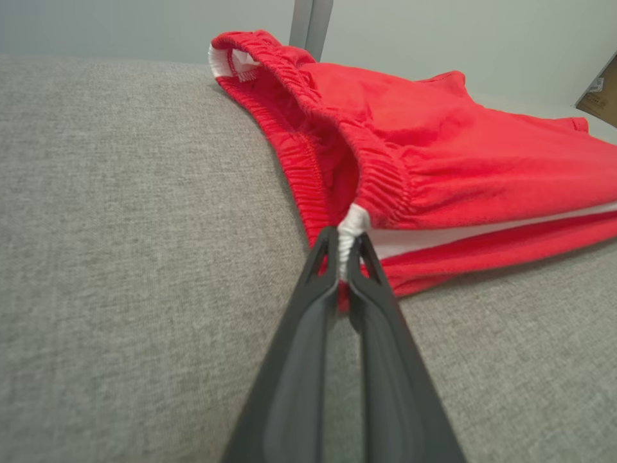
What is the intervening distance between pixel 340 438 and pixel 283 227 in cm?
7.3

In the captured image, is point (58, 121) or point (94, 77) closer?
point (58, 121)

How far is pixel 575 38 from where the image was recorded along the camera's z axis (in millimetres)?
672

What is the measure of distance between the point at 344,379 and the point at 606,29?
110.1 cm

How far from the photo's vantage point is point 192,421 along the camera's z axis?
7.9cm

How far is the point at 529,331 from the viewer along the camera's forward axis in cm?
12.0

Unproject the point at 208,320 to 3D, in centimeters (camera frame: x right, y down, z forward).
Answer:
(-2.9, 2.6, 9.5)

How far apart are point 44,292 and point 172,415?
0.051m

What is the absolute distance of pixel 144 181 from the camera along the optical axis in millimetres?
126

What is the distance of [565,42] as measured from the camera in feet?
2.207

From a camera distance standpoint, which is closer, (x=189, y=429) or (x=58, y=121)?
(x=189, y=429)

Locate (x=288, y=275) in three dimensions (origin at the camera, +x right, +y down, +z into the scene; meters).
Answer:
(-0.007, 0.016, 0.111)

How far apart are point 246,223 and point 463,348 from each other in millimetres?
92

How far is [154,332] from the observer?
90 mm

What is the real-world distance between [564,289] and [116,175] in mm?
206

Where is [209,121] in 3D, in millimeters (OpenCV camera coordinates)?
(-51, -57, 164)

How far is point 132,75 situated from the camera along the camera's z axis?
7.10 inches

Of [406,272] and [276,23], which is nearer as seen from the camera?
[406,272]

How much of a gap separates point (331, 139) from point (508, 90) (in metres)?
0.846

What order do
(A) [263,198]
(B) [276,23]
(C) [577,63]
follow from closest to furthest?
(A) [263,198]
(B) [276,23]
(C) [577,63]

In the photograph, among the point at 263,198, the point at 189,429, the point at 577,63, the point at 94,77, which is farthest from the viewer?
the point at 577,63

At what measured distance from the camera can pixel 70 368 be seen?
0.264 ft

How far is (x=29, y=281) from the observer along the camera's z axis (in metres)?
0.092
